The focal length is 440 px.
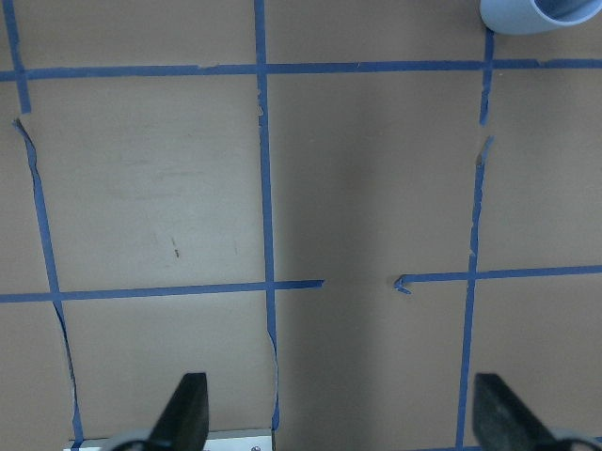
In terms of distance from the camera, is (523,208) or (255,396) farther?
(255,396)

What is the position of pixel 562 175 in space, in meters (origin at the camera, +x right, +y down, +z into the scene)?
(0.299, -0.060, 0.502)

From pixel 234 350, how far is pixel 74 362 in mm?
188

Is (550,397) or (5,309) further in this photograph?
(550,397)

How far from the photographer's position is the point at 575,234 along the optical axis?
521mm

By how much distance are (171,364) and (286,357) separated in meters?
0.14

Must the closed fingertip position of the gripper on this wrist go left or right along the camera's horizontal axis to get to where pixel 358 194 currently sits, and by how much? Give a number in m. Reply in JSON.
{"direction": "right", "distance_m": 0.050}

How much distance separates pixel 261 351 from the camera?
52.8cm

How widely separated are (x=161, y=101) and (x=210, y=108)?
0.05 metres

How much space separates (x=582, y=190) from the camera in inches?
20.02

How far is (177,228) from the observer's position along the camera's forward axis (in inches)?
19.08

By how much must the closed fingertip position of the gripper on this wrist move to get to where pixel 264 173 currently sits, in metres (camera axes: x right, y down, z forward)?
(-0.055, -0.117, 0.317)

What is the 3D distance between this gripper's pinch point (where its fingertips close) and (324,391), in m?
0.41

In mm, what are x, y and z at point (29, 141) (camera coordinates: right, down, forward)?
(-284, -89, 451)

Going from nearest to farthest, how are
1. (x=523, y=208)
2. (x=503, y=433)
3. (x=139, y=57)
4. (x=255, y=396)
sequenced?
(x=503, y=433) → (x=139, y=57) → (x=523, y=208) → (x=255, y=396)

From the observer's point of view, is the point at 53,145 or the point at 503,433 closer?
the point at 503,433

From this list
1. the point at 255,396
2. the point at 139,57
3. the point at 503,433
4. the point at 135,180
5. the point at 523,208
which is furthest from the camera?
the point at 255,396

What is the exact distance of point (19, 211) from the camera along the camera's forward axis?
1.534 ft

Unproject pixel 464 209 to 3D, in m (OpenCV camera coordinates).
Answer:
(0.186, -0.020, 0.504)

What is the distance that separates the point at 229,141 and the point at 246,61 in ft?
0.27

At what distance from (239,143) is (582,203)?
1.328 ft

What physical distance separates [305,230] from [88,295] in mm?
257

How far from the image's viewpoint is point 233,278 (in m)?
0.50

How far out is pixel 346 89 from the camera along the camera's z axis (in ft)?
1.52

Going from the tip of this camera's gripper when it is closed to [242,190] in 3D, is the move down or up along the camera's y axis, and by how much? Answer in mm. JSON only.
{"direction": "up", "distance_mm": 98}

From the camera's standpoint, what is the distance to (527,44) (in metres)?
0.47

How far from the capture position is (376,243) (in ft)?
1.66
